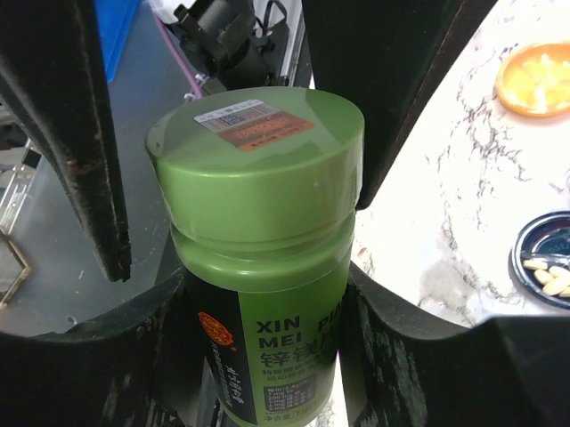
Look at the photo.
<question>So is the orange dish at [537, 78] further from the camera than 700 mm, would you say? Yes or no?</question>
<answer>no</answer>
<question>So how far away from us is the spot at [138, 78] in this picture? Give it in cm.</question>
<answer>60.6 cm</answer>
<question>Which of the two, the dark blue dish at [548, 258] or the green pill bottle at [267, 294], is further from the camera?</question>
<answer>the dark blue dish</answer>
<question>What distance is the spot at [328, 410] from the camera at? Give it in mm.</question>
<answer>302 mm</answer>
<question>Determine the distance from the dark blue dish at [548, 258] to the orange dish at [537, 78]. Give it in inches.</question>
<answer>6.5 in</answer>
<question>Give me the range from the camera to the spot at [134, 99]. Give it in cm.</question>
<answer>58.8 cm</answer>
